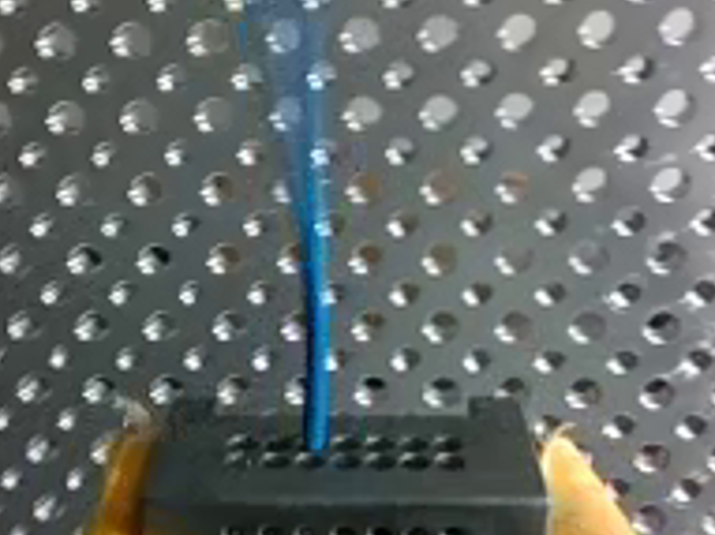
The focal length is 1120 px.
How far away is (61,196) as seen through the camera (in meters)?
0.312

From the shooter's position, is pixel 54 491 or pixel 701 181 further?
pixel 54 491

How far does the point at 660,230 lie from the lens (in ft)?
1.002

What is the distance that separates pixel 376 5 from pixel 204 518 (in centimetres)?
20.1

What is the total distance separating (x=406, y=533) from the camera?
0.374ft

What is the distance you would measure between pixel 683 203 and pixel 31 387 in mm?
193

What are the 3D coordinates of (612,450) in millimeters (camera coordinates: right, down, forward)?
(74, 53, 326)

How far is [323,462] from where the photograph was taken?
0.121 meters

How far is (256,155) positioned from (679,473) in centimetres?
15.2

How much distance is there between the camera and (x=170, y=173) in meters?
0.308

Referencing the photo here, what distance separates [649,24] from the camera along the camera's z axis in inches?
11.39

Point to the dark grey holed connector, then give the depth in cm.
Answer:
(346, 480), 11.7 cm

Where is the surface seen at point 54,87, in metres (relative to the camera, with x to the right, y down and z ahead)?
(-0.081, -0.048, 0.302)

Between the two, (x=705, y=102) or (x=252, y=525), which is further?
(x=705, y=102)

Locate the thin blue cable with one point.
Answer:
(316, 308)

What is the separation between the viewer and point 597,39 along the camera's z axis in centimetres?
29.4

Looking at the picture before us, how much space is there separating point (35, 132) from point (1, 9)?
0.107ft

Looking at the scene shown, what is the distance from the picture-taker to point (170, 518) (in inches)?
4.52

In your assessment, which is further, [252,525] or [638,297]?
[638,297]
